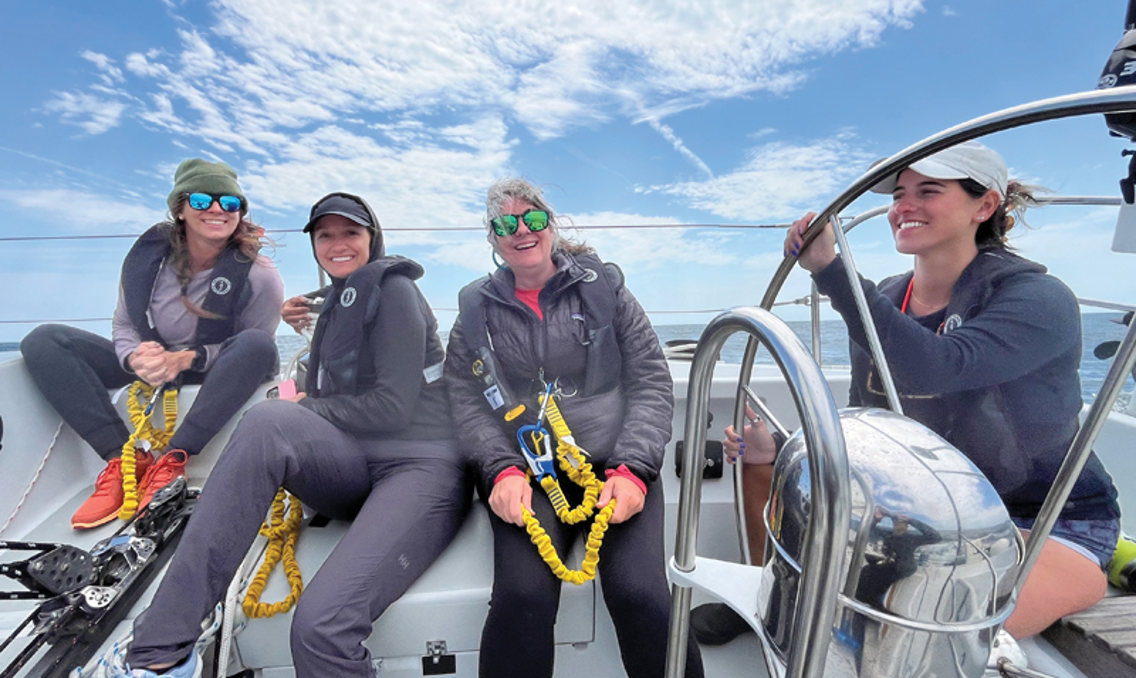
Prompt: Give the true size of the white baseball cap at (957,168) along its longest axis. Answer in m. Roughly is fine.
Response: 0.2 m

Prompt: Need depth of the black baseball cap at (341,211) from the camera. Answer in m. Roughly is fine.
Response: 1.6 m

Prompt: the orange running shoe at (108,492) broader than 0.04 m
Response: yes

